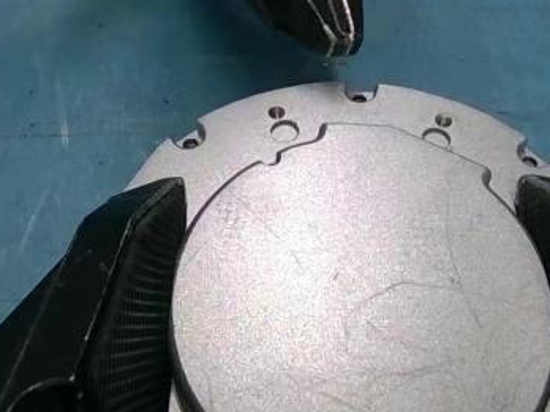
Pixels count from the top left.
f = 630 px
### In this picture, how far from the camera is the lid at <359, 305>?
It's roughly 8.3 cm from the lens.

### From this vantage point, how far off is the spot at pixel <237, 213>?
About 9.2 cm.

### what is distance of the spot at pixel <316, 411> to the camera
Approximately 7.6 cm.

